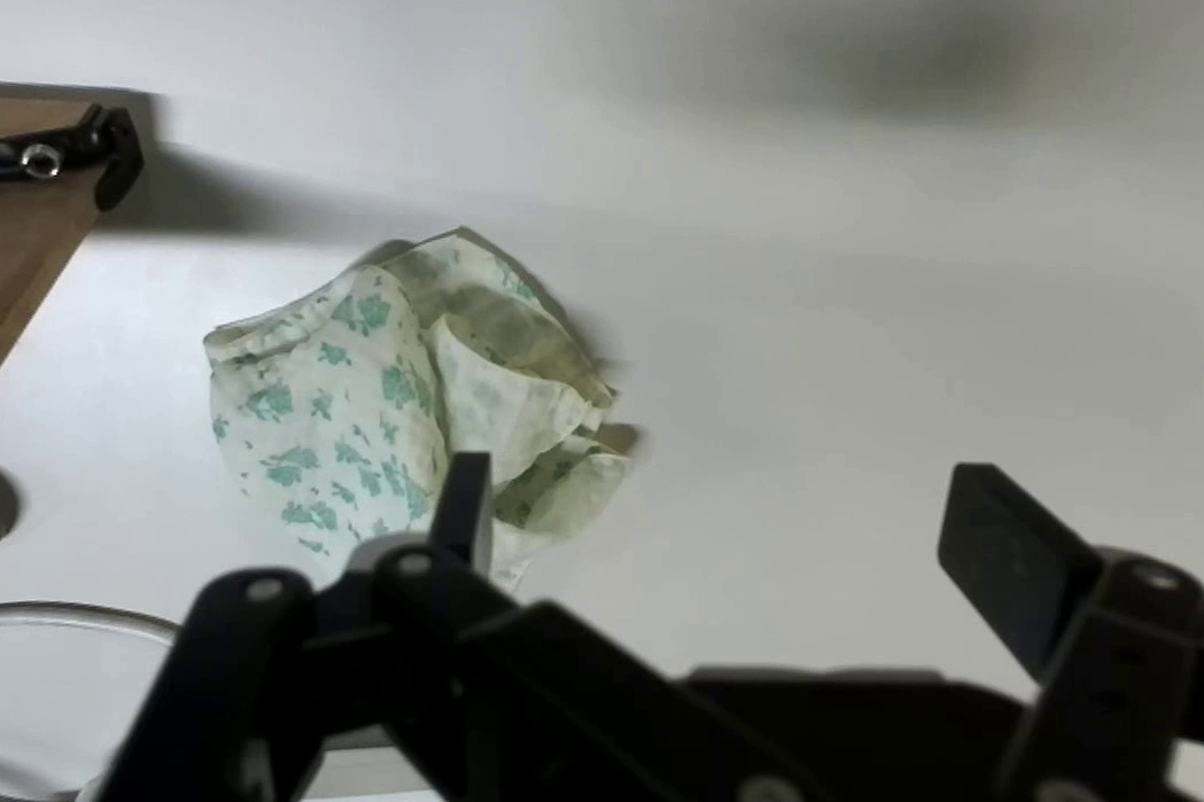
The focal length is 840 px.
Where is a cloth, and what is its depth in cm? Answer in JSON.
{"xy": [329, 435], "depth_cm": 34.1}
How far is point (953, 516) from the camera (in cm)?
15.9
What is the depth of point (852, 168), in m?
0.369
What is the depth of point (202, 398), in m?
0.377
